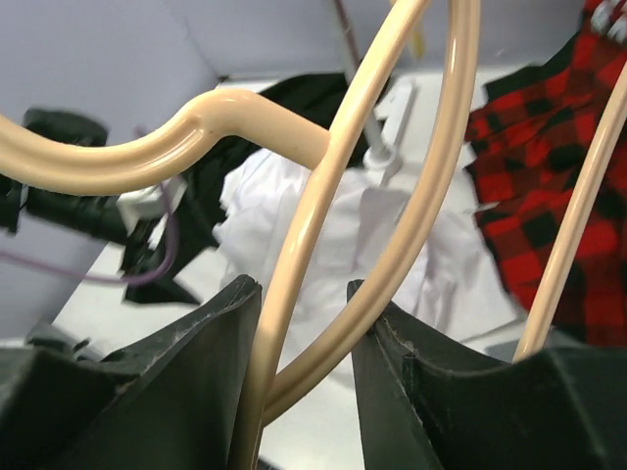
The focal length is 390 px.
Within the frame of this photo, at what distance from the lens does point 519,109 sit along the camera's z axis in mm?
584

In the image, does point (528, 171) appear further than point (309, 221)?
Yes

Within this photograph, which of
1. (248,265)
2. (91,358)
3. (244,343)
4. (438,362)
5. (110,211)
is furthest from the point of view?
(91,358)

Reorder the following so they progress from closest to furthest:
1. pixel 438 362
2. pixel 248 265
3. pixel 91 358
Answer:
1. pixel 438 362
2. pixel 248 265
3. pixel 91 358

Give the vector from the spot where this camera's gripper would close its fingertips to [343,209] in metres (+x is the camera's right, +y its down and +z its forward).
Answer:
(0.044, -0.048, 0.343)

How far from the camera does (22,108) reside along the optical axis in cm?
71.2

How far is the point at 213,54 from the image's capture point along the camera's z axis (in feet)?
3.281

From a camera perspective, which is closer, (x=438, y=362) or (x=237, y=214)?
(x=438, y=362)

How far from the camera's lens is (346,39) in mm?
452

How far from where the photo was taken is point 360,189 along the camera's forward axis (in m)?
0.477

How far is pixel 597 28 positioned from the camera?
44.3 cm

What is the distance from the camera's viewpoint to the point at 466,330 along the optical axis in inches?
18.06

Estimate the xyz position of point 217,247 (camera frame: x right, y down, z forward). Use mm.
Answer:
(-128, 21, 523)

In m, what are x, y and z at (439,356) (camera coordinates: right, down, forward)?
(0.023, 0.022, 0.068)

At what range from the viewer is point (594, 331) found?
0.397 metres

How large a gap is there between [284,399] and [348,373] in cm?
42.6

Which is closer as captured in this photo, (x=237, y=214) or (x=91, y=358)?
(x=237, y=214)

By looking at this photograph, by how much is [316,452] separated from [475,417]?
18.85 inches

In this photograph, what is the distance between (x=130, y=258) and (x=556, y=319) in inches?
18.26

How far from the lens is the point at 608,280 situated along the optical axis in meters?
0.397

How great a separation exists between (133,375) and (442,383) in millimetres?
36

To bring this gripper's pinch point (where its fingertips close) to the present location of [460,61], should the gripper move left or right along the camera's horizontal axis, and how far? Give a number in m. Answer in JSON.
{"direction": "right", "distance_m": 0.037}

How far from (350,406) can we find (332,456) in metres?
0.059

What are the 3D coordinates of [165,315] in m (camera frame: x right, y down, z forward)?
(-0.254, 0.146, 0.667)

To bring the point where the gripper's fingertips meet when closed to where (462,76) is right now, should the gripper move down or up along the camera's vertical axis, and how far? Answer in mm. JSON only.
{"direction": "up", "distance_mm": 54}

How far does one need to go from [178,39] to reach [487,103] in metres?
0.752

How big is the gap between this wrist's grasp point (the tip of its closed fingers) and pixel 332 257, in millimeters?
377
